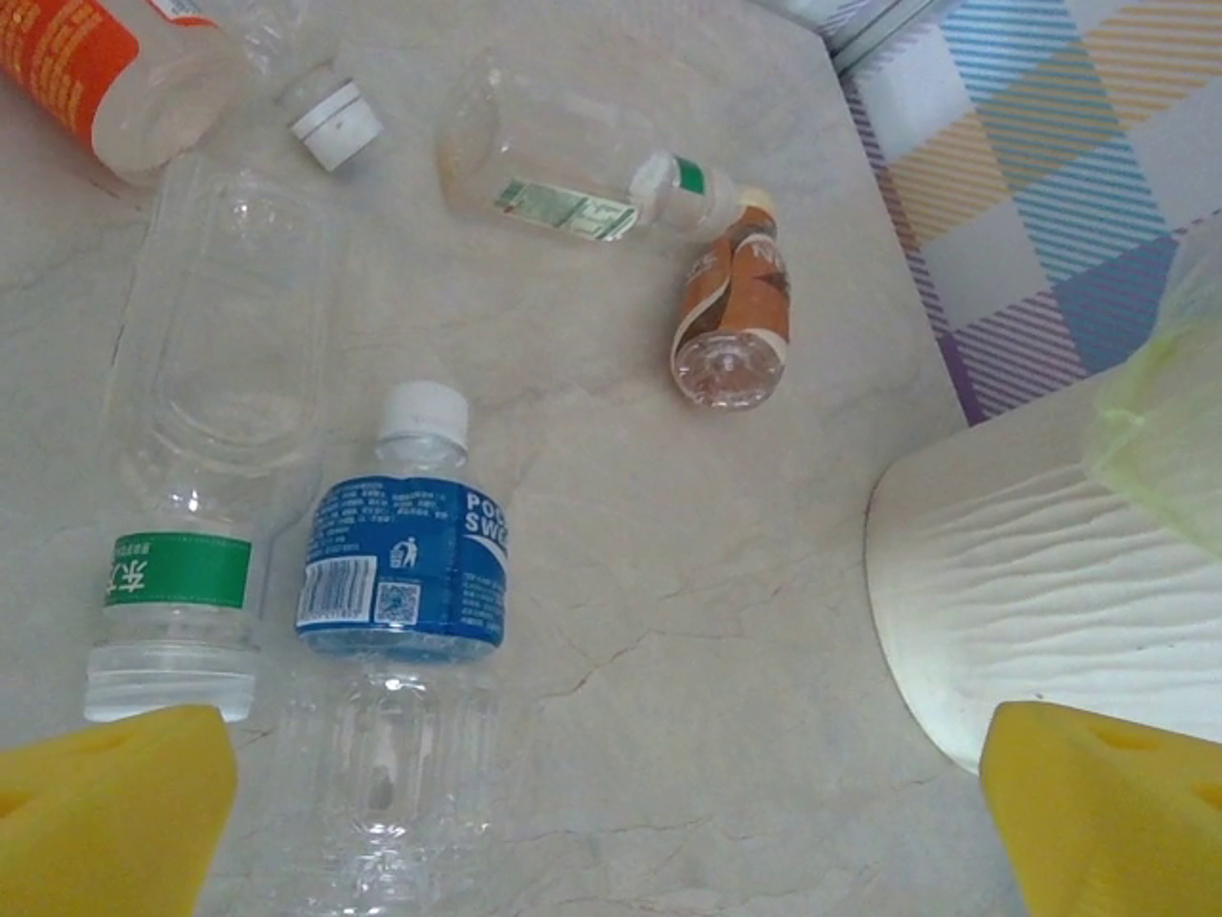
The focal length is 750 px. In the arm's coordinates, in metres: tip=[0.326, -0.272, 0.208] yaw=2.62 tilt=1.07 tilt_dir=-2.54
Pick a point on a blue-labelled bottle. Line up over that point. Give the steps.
Blue-labelled bottle: at (405, 568)
Spot straight below the gripper: (222, 794)
Error right in the image: about 0.024 m
Error up in the image: about 0.060 m
Image right, in the arm's axes = (cos(yaw), sin(yaw)) = (cos(2.62), sin(2.62)) = (-0.867, 0.498)
Image up, in the arm's axes = (-sin(yaw), cos(yaw)) = (-0.498, -0.867)
Move = error right * image right + error up * image up = 0.024 * (-0.867, 0.498) + 0.060 * (-0.498, -0.867) = (-0.051, -0.040) m
Target = tip + move = (0.326, -0.272) + (-0.051, -0.040) = (0.275, -0.312) m
Distance to move = sqrt((-0.051)^2 + (-0.040)^2) = 0.065 m
Lined up before moving (within 0.02 m)? 0.065 >= 0.02, so no
